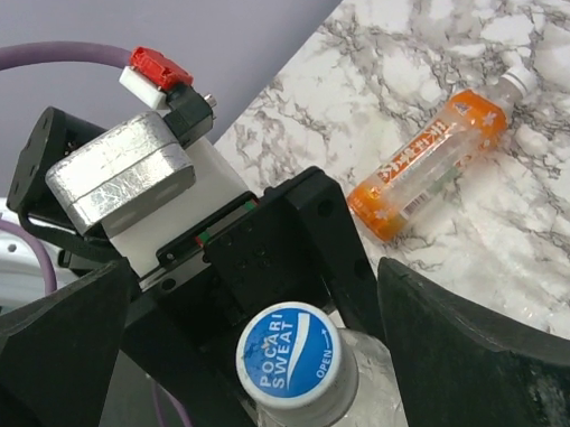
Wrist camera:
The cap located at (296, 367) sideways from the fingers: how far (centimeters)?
right by 1.3 centimetres
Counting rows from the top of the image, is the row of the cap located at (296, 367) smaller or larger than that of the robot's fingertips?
larger
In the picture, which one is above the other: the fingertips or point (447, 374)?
the fingertips
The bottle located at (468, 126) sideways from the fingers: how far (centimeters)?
right by 19.9 centimetres
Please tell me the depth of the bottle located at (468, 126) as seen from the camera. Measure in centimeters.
about 42.0 centimetres
